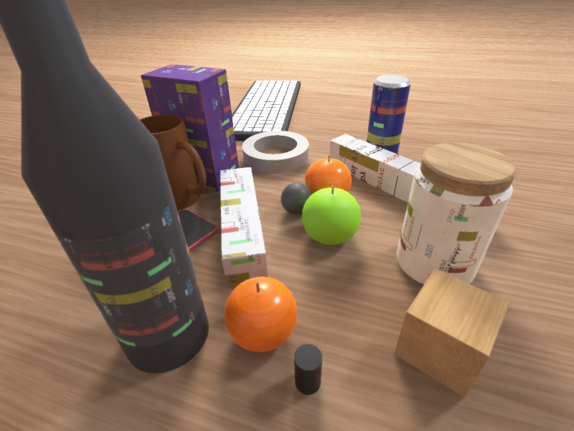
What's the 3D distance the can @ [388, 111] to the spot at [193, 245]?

about 33.5 centimeters

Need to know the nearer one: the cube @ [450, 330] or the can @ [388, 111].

the cube

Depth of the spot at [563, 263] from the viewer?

about 37.4 centimeters

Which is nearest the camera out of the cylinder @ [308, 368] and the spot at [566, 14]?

the cylinder @ [308, 368]

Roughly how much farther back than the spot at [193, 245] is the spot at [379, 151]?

about 10.0 centimeters

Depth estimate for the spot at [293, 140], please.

about 60.3 centimeters

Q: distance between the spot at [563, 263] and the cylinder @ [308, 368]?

about 32.3 centimeters

